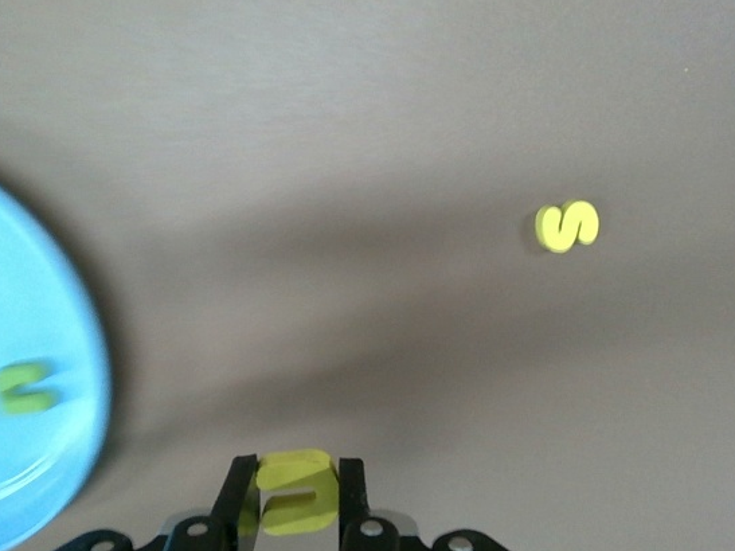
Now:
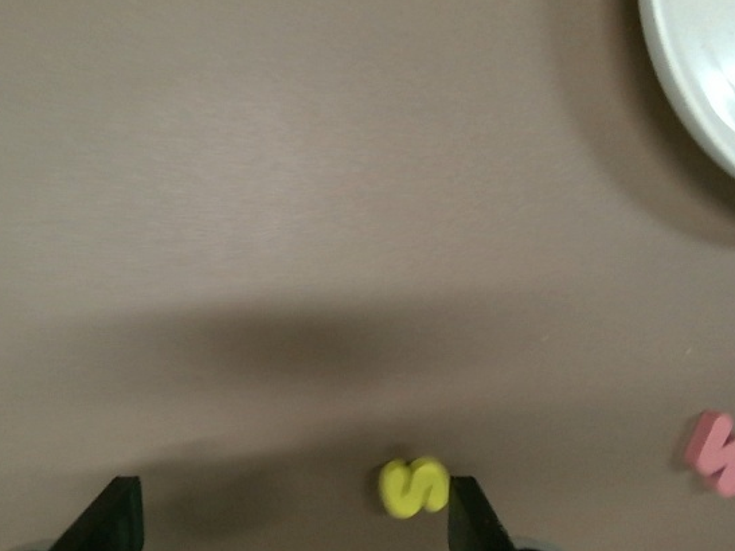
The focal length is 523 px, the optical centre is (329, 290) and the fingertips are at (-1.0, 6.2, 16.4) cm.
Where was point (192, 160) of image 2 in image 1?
out of view
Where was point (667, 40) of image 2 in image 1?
out of view
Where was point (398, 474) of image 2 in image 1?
[552, 213]
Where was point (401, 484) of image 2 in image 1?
[555, 221]
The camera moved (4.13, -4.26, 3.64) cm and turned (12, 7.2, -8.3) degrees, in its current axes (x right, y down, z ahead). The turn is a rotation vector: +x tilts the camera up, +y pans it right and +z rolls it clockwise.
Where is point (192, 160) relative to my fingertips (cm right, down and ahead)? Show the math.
Same point in image 1: out of view, so can't triangulate
Estimated depth ≈ 18.6 cm
Right of the camera = (x − centre x) × depth / focal length = (192 − 329) × 18.6 / 523 = -4.9 cm
Down from the camera = (y − centre y) × depth / focal length = (160 − 290) × 18.6 / 523 = -4.6 cm
From the fingertips = (right, down, depth) − fingertips = (-4.9, -4.6, 18.6) − (-1.0, 6.2, 16.4) = (-3.9, -10.8, 2.2) cm
If I closed now, would that point be between the fingertips? no
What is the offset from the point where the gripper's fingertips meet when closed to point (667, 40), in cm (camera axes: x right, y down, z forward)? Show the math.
Same point in image 1: out of view, so can't triangulate
Estimated depth ≈ 18.8 cm
Right of the camera ≈ 12.3 cm
Down from the camera ≈ -9.1 cm
From the fingertips = (right, down, depth) − fingertips = (12.3, -9.1, 18.8) − (-1.0, 6.2, 16.4) = (13.3, -15.3, 2.4) cm
If I closed now, would that point be between the fingertips? no
